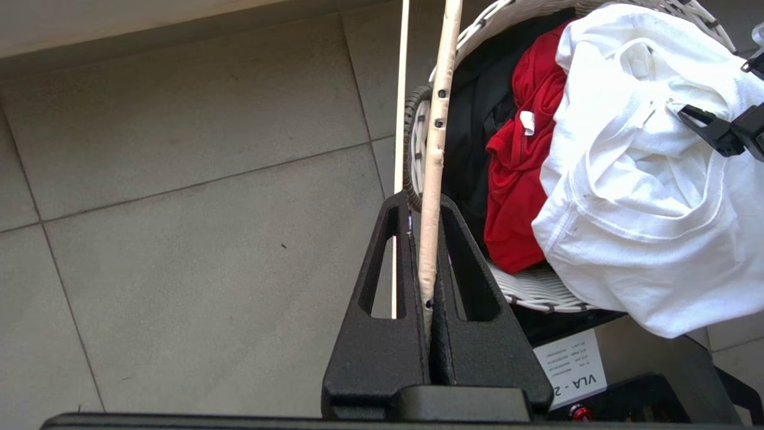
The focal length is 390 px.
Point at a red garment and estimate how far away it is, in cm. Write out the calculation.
Pixel: (518, 151)
Opposite edges: (506, 272), (535, 42)
Apparent span = √((535 - 506)² + (272 - 42)²) = 232 px
Physical span ≈ 26.0 cm
Distance = focal length × physical span / apparent span = 390 × 26.0 / 232 = 43.7 cm
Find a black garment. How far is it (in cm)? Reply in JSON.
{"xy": [481, 105], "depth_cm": 42.2}
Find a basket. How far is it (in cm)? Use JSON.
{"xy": [534, 290], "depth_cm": 44.9}
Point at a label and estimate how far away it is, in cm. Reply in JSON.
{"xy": [569, 357], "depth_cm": 52.2}
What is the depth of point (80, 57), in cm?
62.6
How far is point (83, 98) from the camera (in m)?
0.654
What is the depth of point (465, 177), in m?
0.444
